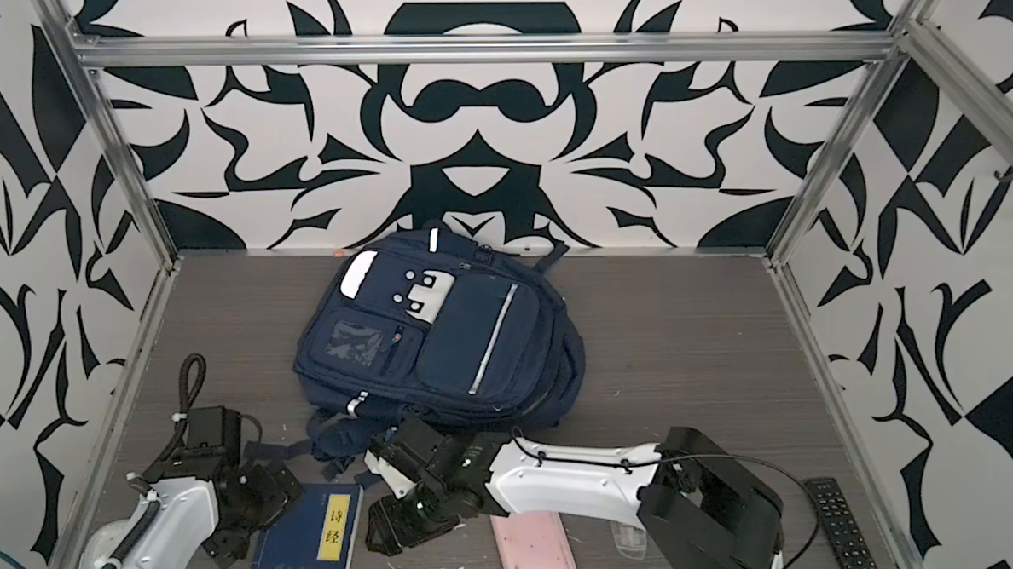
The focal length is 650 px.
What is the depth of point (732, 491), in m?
0.527
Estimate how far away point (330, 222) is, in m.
1.236
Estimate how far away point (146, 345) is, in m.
1.159
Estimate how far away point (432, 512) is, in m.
0.764
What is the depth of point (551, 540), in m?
0.865
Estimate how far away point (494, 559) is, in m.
0.871
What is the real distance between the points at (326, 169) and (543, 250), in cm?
44.8
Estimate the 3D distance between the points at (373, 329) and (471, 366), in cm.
18.5
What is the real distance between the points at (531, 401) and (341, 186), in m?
0.519
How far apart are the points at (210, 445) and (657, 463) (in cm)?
47.0
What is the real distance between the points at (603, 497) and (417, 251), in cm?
71.8
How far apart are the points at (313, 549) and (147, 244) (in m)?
0.700
